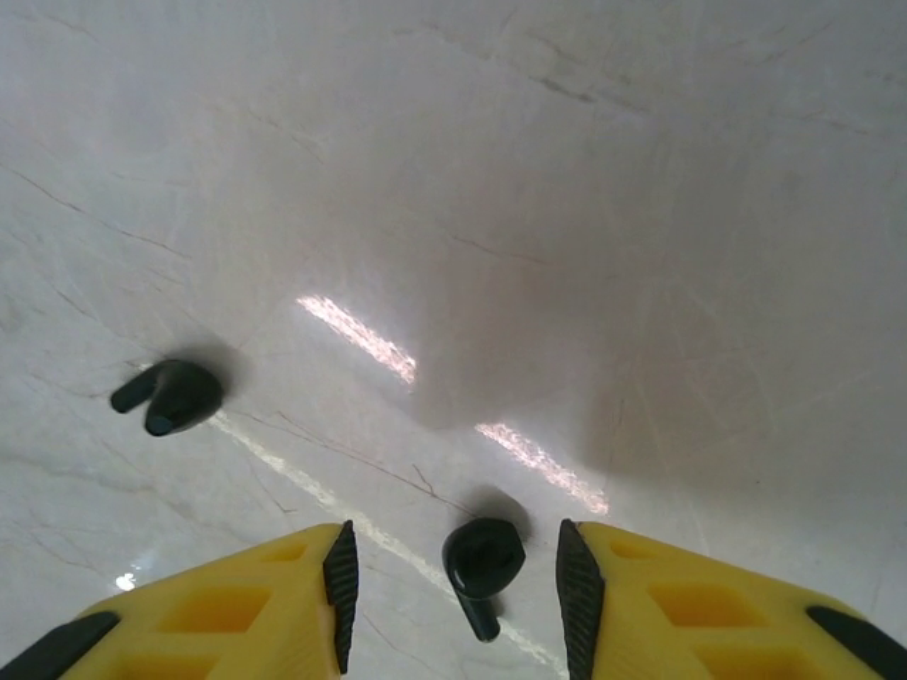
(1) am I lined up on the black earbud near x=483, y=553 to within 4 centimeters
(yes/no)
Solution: Yes.
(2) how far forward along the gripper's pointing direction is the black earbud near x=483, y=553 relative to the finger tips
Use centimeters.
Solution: 1.2 centimeters.
